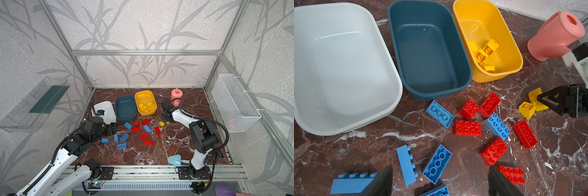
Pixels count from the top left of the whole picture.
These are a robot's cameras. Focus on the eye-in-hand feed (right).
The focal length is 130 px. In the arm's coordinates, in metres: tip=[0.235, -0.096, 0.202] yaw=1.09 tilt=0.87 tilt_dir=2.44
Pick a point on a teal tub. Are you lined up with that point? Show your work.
Teal tub: at (428, 94)
Spot straight below the gripper: (415, 162)
Gap right in the image ≈ 0.011 m
Gap up in the image ≈ 0.117 m
Image right, in the arm's axes = (cos(yaw), sin(yaw)) = (cos(1.09), sin(1.09)) = (0.462, 0.887)
Image up, in the arm's axes = (-sin(yaw), cos(yaw)) = (-0.887, 0.462)
Move = gap right * image right + gap up * image up = 0.011 * (0.462, 0.887) + 0.117 * (-0.887, 0.462) = (-0.099, 0.064) m
Target = tip + move = (0.235, -0.096) + (-0.099, 0.064) = (0.136, -0.032) m
Distance to move = sqrt((-0.099)^2 + 0.064^2) = 0.118 m
Lined up (within 0.02 m)? 0.118 >= 0.02, so no
